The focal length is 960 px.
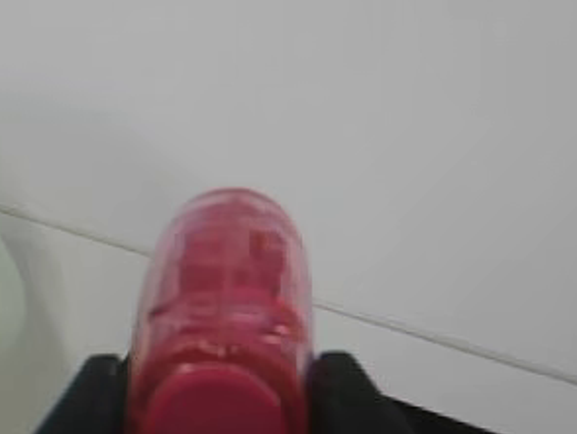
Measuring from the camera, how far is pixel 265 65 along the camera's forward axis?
0.40 metres

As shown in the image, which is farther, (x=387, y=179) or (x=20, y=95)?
(x=20, y=95)

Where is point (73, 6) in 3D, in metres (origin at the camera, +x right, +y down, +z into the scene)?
(-0.099, -0.097, 0.436)

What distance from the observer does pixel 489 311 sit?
31.2 centimetres

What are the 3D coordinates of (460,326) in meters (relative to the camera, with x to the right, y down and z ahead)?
(0.054, 0.034, 0.309)

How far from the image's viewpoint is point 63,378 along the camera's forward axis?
11.91 inches

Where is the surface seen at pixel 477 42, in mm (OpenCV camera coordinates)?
(78, -72, 403)

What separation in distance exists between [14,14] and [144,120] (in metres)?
0.10

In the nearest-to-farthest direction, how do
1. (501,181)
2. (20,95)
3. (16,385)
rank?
1. (16,385)
2. (501,181)
3. (20,95)

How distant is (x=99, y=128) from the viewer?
1.243ft

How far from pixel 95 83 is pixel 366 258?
145 mm

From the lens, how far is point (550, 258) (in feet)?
1.07

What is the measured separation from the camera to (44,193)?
357mm

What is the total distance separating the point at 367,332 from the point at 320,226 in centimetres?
4.7

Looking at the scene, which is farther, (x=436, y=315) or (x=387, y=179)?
(x=387, y=179)

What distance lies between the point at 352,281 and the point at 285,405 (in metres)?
0.22

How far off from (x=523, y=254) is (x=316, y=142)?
0.09 meters

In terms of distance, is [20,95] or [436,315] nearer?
[436,315]

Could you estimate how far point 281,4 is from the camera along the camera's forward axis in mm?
428

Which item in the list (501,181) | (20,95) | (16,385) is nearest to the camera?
(16,385)

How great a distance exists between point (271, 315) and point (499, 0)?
344 millimetres

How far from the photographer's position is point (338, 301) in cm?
31.8

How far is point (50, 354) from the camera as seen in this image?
30.8cm
